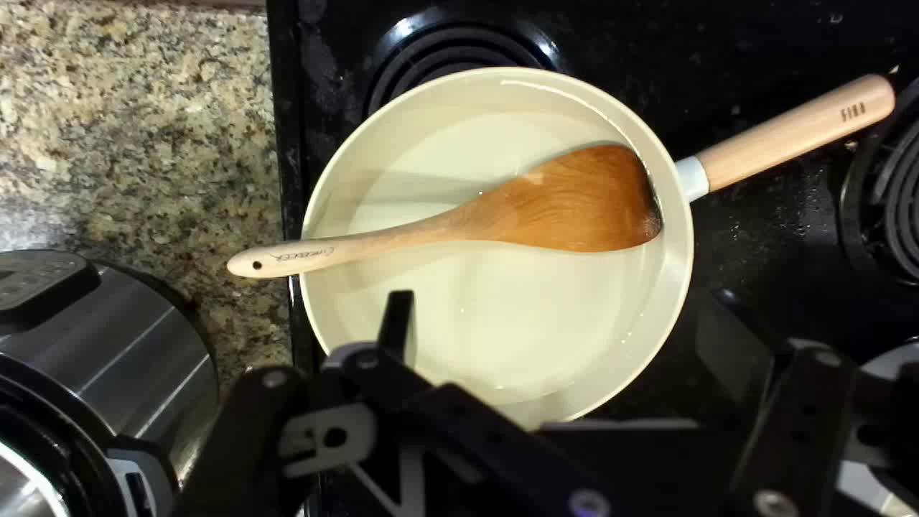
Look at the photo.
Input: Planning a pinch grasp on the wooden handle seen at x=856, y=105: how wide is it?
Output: 3.2 cm.
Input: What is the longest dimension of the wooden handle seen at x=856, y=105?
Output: 14.0 cm.
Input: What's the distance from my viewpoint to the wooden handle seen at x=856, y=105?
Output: 37.9 cm.
